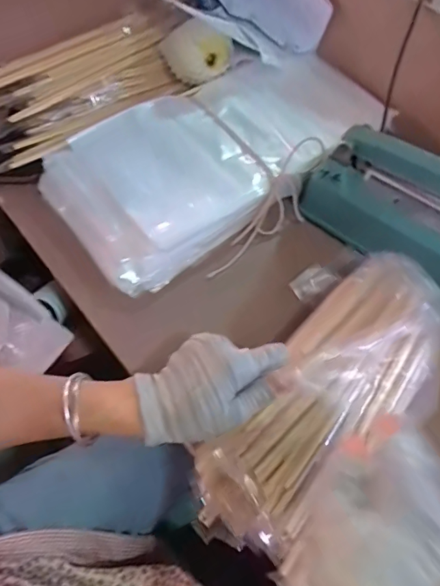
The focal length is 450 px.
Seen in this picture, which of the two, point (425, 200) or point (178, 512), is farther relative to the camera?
point (178, 512)

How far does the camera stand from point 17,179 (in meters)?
0.57

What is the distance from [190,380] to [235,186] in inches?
10.56

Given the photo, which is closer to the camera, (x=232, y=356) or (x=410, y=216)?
(x=232, y=356)

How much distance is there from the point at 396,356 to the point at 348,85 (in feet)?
1.40

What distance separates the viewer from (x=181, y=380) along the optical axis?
13.81 inches

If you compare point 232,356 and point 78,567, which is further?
point 78,567

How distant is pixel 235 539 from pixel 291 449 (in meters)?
0.09

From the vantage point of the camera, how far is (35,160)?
0.56 meters

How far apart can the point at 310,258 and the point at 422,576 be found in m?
0.36

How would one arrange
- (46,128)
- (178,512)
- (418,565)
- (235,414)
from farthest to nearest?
(178,512) > (46,128) > (235,414) > (418,565)

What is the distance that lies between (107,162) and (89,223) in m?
0.08

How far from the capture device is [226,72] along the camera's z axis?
64.8 cm

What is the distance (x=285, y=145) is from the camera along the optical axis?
1.931ft

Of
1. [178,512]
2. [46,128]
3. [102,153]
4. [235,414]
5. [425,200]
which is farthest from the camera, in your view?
[178,512]

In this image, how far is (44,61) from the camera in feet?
2.05

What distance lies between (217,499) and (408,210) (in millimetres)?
357

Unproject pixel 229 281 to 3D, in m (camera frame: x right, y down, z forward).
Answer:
(0.011, -0.013, 0.515)

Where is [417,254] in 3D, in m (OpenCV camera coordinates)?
(0.219, -0.043, 0.500)

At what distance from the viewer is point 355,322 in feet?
1.40

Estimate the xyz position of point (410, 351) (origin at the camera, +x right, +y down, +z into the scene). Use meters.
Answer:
(0.171, 0.053, 0.404)

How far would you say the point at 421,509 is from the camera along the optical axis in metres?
0.23

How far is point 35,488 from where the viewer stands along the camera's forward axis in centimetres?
47.7
